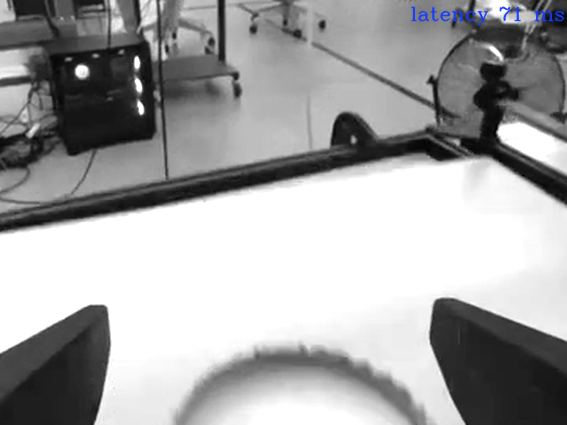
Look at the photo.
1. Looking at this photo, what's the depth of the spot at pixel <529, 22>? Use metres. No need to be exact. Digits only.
4.0
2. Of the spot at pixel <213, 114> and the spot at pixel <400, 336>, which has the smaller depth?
spot at pixel <400, 336>
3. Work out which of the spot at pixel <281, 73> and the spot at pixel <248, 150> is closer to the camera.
spot at pixel <248, 150>
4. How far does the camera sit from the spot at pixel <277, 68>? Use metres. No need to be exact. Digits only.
3.5
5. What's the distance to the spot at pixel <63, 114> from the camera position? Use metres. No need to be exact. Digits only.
2.3
